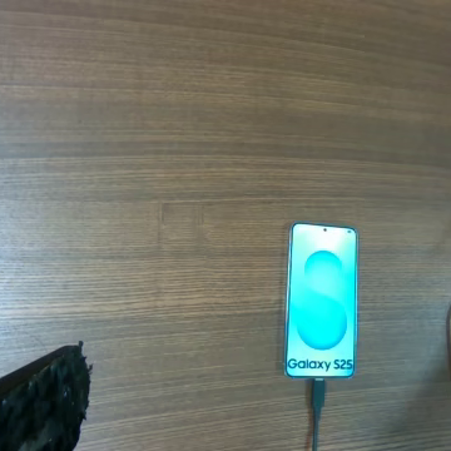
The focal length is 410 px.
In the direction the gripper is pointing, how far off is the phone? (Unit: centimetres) 26.8
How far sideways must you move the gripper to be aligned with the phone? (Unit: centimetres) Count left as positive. -3.7
